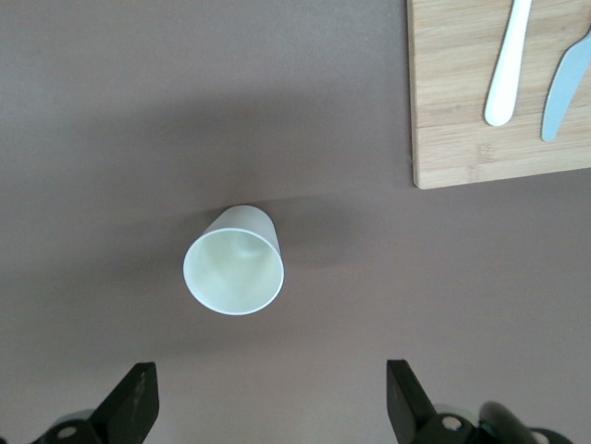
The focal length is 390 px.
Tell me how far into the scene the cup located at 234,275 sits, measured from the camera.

approximately 34.6 centimetres

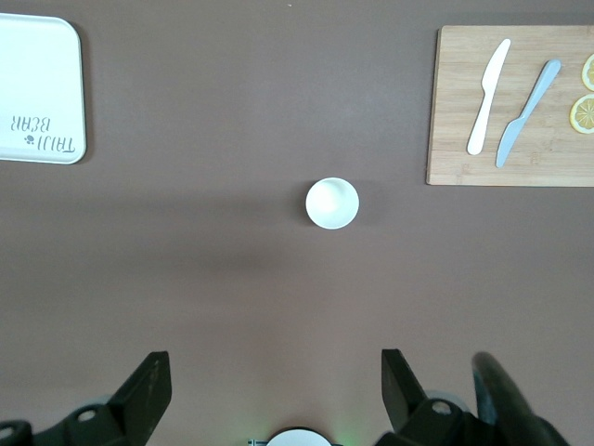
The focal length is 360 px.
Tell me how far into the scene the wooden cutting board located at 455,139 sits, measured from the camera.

approximately 56.9 centimetres

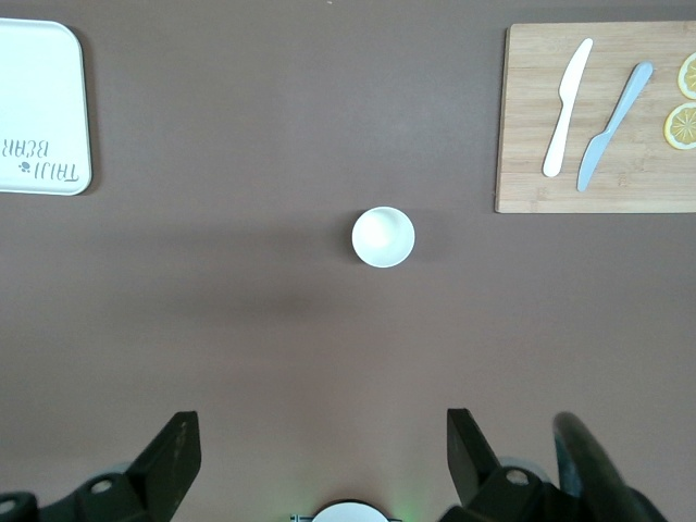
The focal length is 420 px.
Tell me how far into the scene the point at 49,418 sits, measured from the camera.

approximately 66.9 centimetres

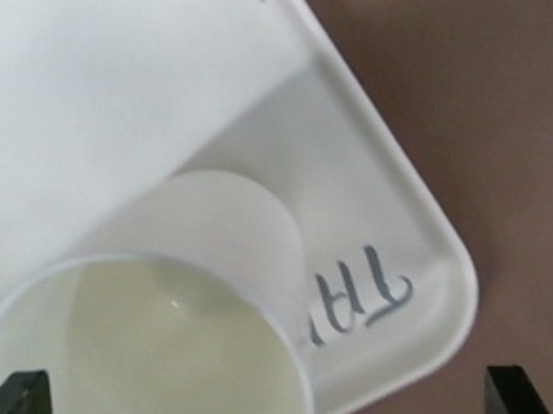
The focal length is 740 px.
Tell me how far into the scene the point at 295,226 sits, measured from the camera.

approximately 23.5 centimetres

